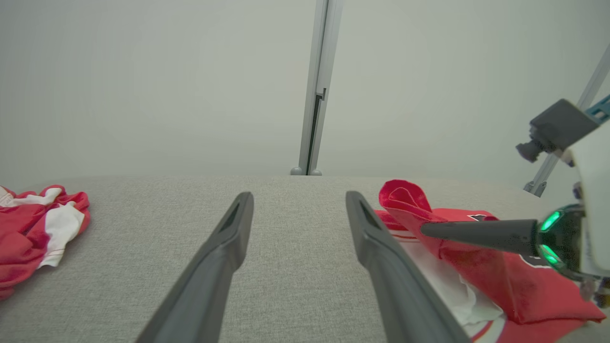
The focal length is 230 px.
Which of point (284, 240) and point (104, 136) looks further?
point (104, 136)

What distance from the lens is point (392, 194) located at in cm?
25.8

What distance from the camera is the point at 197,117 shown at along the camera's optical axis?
66.1cm

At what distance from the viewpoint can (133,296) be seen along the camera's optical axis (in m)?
0.20

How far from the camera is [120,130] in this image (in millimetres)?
638

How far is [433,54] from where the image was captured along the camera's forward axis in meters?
0.67

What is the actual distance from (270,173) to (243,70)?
32.3 centimetres

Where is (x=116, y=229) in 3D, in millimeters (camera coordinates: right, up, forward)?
(-224, -57, 271)

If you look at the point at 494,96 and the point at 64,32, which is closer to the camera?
the point at 64,32

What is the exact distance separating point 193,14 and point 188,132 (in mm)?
298

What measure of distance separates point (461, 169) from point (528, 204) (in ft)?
1.43

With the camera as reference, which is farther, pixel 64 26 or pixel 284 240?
pixel 64 26

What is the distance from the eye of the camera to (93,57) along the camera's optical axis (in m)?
0.55

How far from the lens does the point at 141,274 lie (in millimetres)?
221

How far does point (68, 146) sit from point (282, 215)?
2.365ft

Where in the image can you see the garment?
(500,286)

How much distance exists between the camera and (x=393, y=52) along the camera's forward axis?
65.5 centimetres

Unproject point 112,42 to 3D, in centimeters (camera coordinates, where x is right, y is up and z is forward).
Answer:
(-46.6, 34.0, 53.9)
